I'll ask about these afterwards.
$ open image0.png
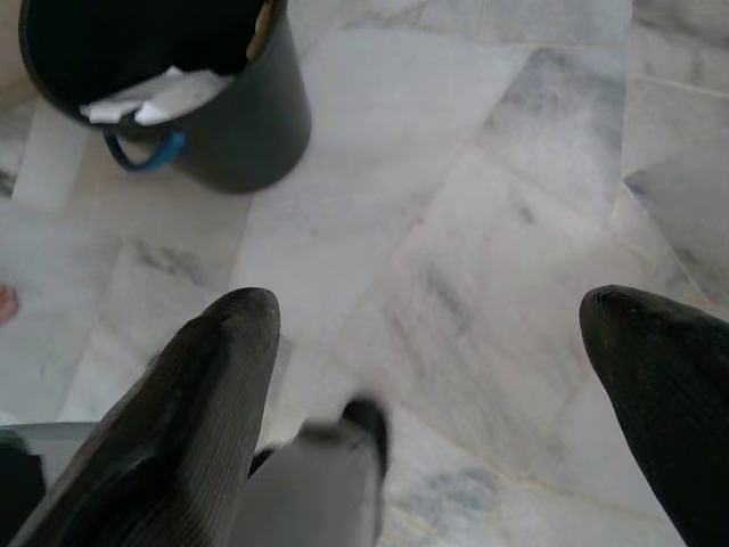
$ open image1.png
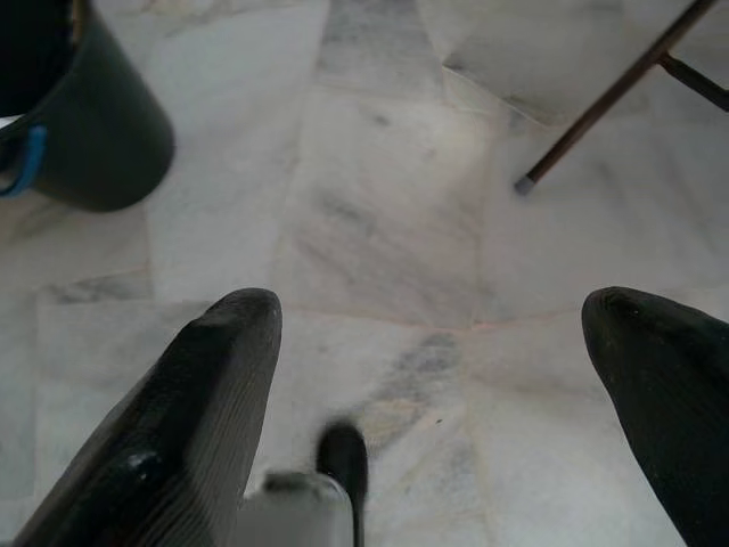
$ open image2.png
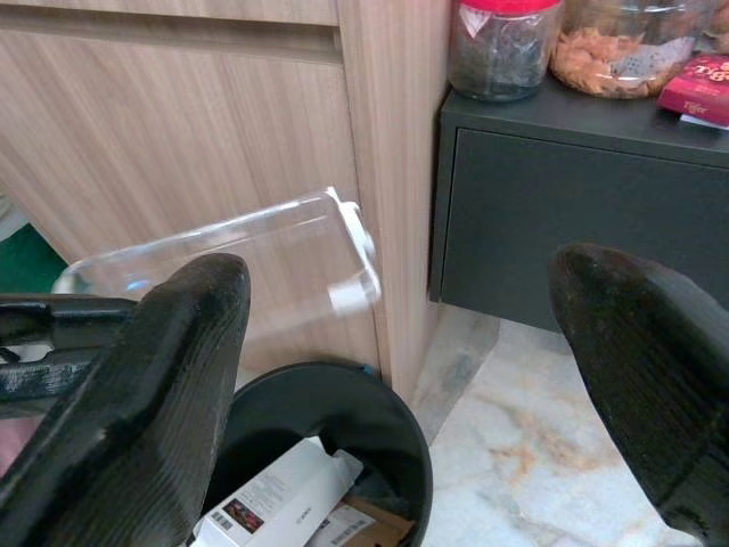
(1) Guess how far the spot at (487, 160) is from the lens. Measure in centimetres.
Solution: 52.0
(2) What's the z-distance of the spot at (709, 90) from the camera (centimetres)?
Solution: 43.0
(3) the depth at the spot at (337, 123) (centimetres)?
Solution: 34.9
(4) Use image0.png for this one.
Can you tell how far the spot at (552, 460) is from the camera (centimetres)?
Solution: 63.8
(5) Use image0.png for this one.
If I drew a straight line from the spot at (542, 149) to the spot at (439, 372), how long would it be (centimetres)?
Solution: 37.4
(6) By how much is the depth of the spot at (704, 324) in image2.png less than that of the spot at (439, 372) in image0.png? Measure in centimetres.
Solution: 60.6
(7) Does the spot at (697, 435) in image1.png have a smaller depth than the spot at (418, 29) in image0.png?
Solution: yes
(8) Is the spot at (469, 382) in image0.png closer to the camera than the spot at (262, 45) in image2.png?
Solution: no
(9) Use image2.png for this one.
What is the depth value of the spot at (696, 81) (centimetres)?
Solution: 44.4
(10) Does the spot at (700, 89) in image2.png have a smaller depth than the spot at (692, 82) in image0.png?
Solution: yes
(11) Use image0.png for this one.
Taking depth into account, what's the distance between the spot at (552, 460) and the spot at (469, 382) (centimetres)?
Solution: 15.5
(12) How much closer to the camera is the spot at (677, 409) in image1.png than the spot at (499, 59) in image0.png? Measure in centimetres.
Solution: 66.5
